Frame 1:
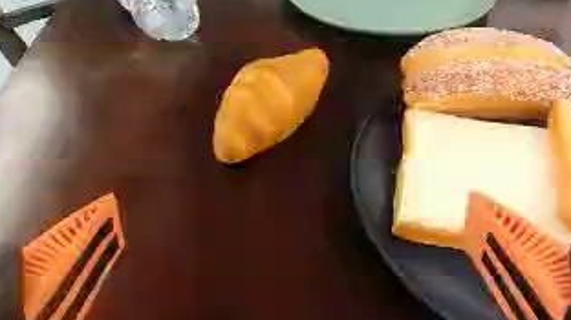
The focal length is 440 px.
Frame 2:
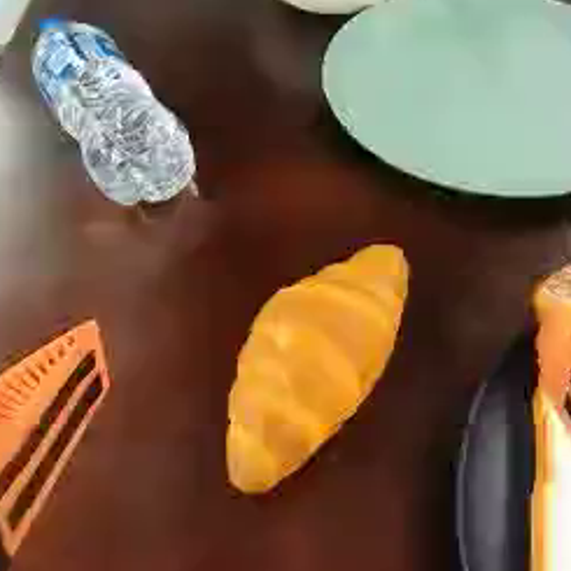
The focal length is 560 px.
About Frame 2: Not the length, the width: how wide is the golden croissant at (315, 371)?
The span of the golden croissant at (315, 371) from edge to edge is 2.5 inches.

